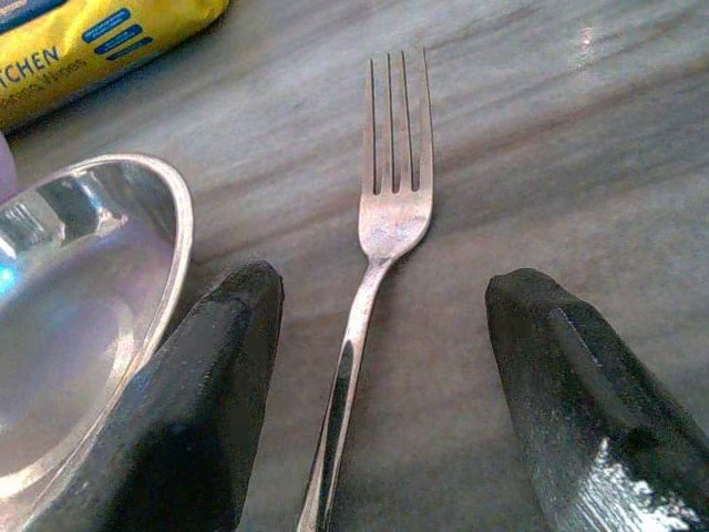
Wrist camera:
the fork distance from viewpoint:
112 millimetres
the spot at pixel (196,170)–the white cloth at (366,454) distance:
White cloth not visible
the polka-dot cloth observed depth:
Not found
